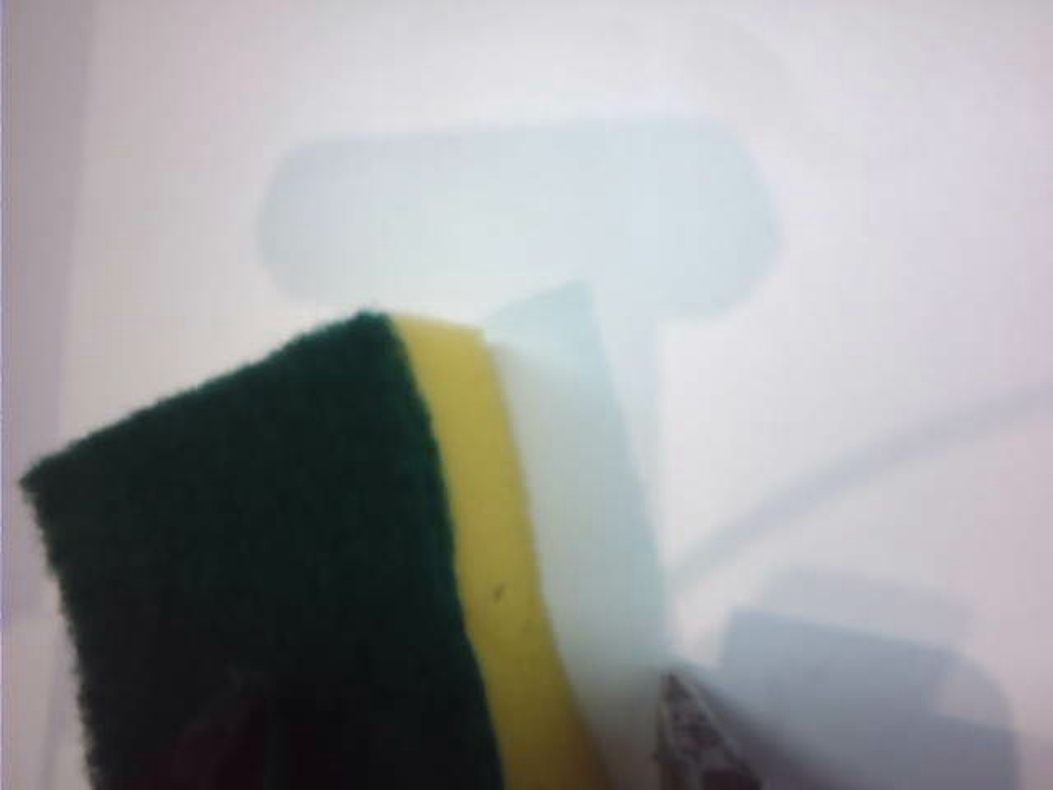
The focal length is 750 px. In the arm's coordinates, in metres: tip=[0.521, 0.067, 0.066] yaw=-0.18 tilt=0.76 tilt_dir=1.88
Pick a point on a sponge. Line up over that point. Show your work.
Sponge: pixel (290, 555)
Spot straight below the gripper: (466, 683)
Offset right in the picture ≈ -0.017 m
Offset up in the picture ≈ 0.017 m
Picture right, in the arm's axes = (cos(yaw), sin(yaw)) = (cos(-0.18), sin(-0.18)) = (0.984, -0.179)
Picture up, in the arm's axes = (-sin(yaw), cos(yaw)) = (0.179, 0.984)
Move = offset right × picture right + offset up × picture up = -0.017 × (0.984, -0.179) + 0.017 × (0.179, 0.984) = (-0.014, 0.020) m
New position = tip + move = (0.521, 0.067) + (-0.014, 0.020) = (0.507, 0.087) m
Distance to move = √((-0.014)² + 0.020²) = 0.024 m
Already lined up (within 0.02 m)? 0.024 ≥ 0.02, so no
